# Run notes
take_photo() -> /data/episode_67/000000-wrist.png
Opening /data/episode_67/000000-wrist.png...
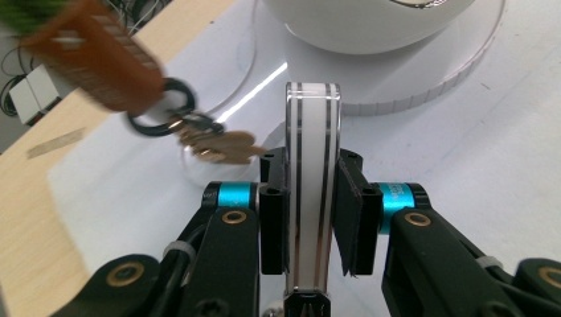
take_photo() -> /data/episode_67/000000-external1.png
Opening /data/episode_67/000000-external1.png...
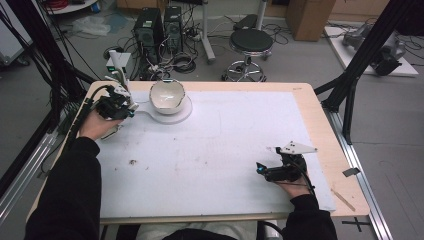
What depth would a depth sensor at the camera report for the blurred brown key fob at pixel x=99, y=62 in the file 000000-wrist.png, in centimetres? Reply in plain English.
The camera sees the blurred brown key fob at pixel x=99, y=62 in the file 000000-wrist.png at a depth of 8 cm.
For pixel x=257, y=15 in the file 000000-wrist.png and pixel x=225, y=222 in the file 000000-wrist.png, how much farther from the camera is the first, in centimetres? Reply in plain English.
The distance from the camera to pixel x=257, y=15 in the file 000000-wrist.png exceeds that to pixel x=225, y=222 in the file 000000-wrist.png by 15 cm.
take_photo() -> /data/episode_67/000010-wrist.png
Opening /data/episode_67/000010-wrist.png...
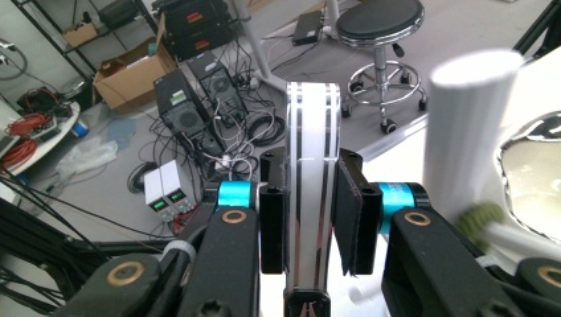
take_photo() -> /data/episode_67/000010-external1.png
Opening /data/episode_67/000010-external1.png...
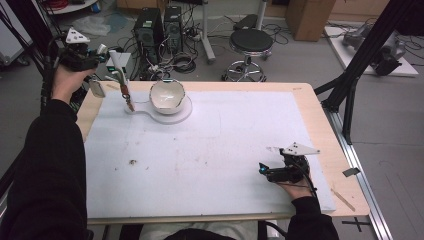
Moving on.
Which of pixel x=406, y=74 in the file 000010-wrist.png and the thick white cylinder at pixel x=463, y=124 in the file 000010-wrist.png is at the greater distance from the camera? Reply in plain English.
Looking at pixel x=406, y=74 in the file 000010-wrist.png and the thick white cylinder at pixel x=463, y=124 in the file 000010-wrist.png, the one further back is pixel x=406, y=74 in the file 000010-wrist.png.
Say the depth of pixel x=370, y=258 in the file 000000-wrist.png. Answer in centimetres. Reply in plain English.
From the lens, pixel x=370, y=258 in the file 000000-wrist.png is about 8 cm away.
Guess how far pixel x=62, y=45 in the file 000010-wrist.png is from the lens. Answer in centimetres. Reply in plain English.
Relative to the camera, pixel x=62, y=45 in the file 000010-wrist.png sits at a depth of 243 cm.
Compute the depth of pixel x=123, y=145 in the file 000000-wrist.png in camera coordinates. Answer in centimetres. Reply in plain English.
Pixel x=123, y=145 in the file 000000-wrist.png is at a depth of 23 cm.
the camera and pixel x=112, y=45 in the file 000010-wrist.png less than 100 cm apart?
No.
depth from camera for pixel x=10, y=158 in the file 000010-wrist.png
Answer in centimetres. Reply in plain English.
Pixel x=10, y=158 in the file 000010-wrist.png lies at roughly 192 cm from the camera.
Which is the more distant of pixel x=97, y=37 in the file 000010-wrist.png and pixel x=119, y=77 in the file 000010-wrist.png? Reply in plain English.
Comparing how far pixel x=97, y=37 in the file 000010-wrist.png and pixel x=119, y=77 in the file 000010-wrist.png are from the camera, the farther is pixel x=97, y=37 in the file 000010-wrist.png.
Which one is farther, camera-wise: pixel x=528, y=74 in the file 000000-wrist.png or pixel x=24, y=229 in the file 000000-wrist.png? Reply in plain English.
For pixel x=528, y=74 in the file 000000-wrist.png versus pixel x=24, y=229 in the file 000000-wrist.png, the deeper object is pixel x=24, y=229 in the file 000000-wrist.png.
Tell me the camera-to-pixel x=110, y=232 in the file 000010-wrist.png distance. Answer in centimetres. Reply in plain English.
Relative to the camera, pixel x=110, y=232 in the file 000010-wrist.png sits at a depth of 142 cm.
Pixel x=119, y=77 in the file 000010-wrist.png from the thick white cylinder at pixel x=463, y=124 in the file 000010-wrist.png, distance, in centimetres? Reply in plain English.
The real-world distance between pixel x=119, y=77 in the file 000010-wrist.png and the thick white cylinder at pixel x=463, y=124 in the file 000010-wrist.png is approximately 238 cm.
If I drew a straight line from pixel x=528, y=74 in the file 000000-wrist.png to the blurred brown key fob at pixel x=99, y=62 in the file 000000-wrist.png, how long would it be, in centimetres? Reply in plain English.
A string stretched from pixel x=528, y=74 in the file 000000-wrist.png to the blurred brown key fob at pixel x=99, y=62 in the file 000000-wrist.png would measure 22 cm.
